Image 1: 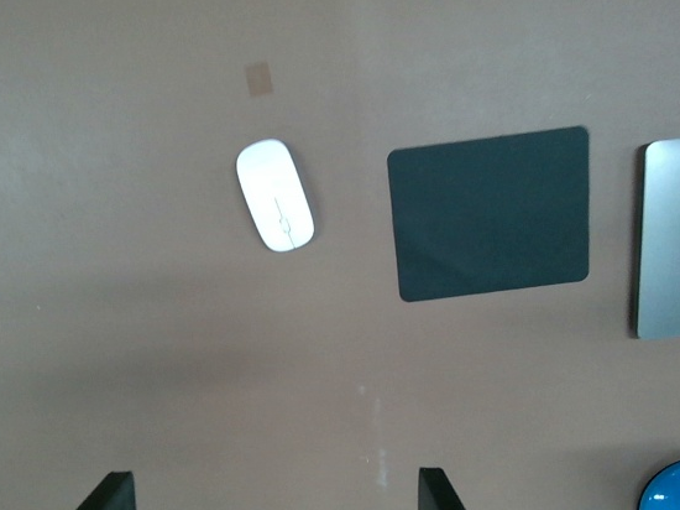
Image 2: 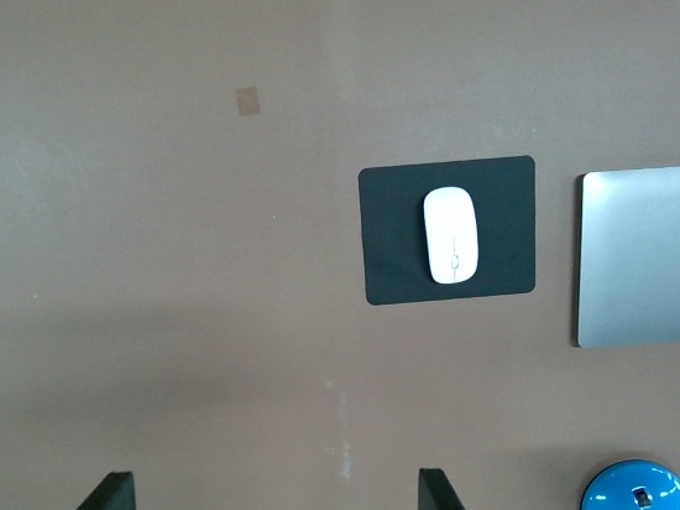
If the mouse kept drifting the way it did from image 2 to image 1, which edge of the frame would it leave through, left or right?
Left.
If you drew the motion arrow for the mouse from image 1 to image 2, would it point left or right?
Right.
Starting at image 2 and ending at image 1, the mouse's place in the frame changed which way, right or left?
Left.
